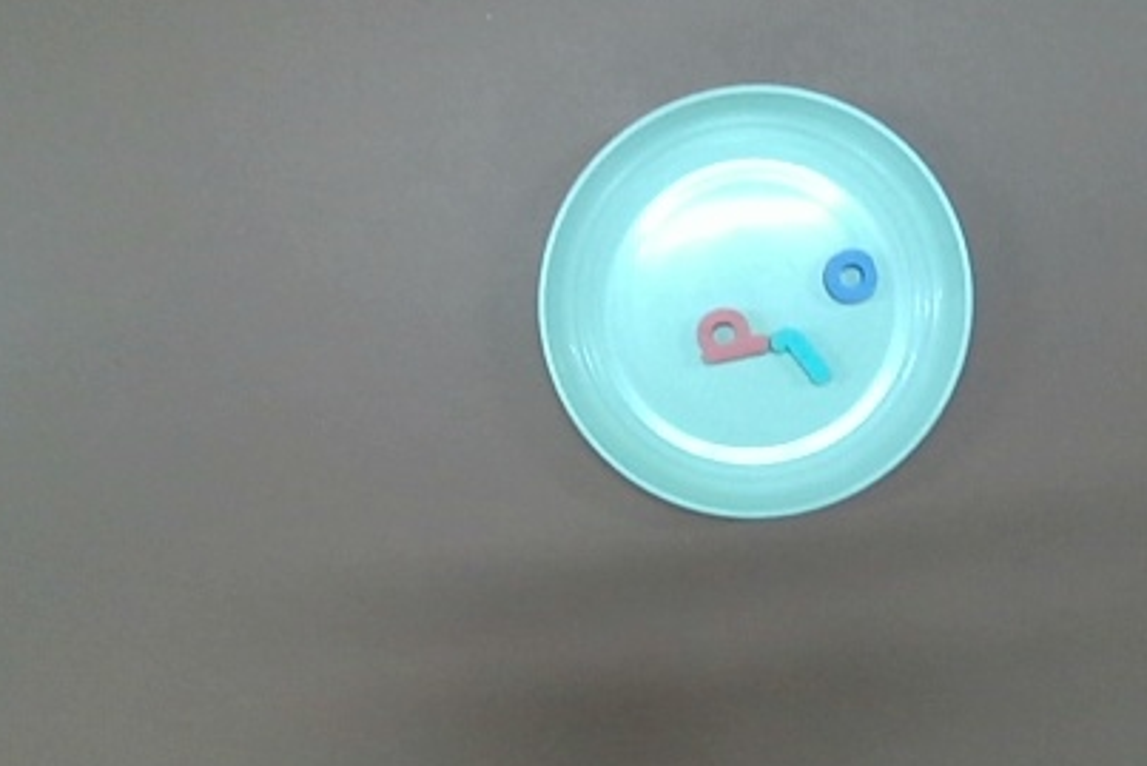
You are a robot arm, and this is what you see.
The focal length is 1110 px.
the blue plate at pixel (755, 291) width - 20cm
the blue plate at pixel (755, 291) depth estimate - 53cm
